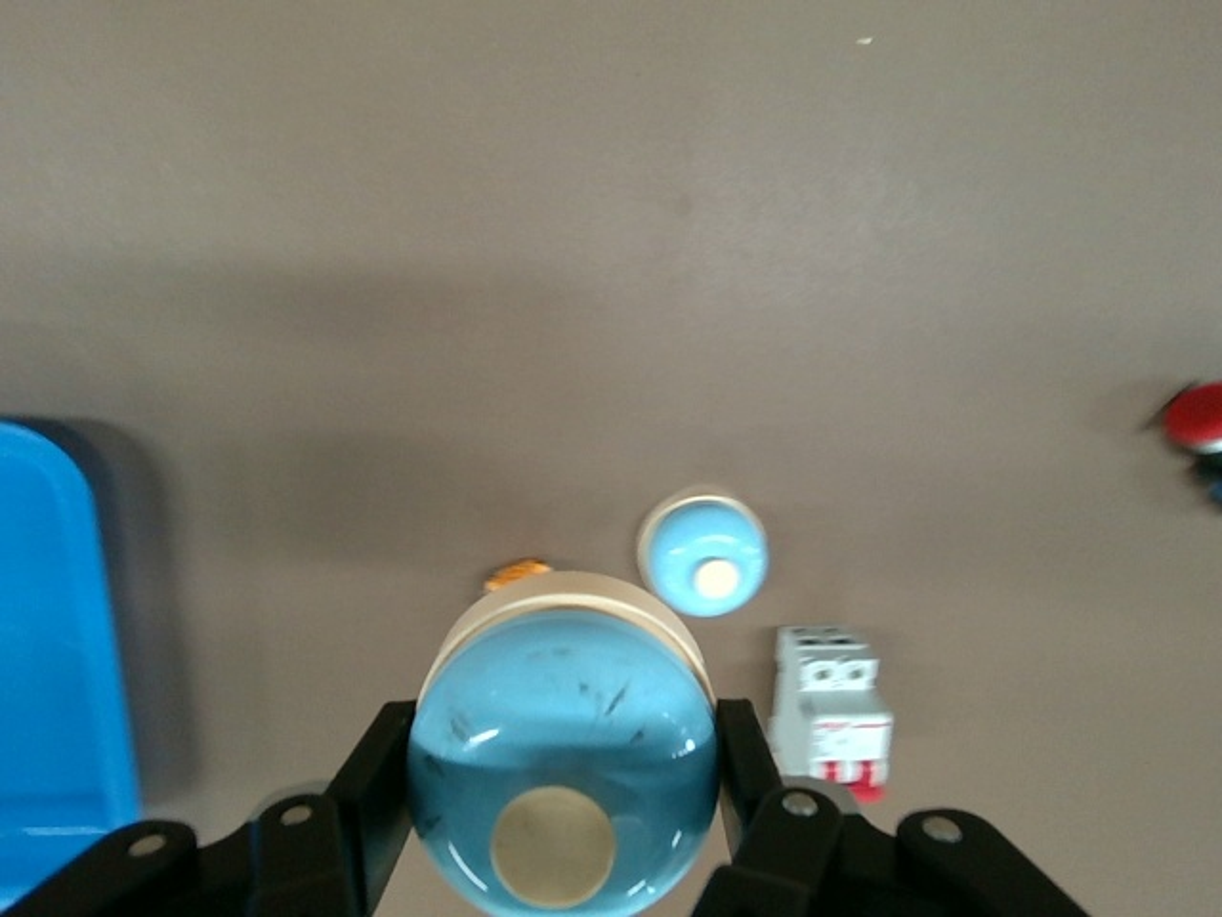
Could you tell me the width of the white circuit breaker (millimetres)?
62mm.

Depth reading at the blue bell (millimetres)?
120mm.

Checking: how far is the white circuit breaker from my camera right now (millimetres)?
354mm.

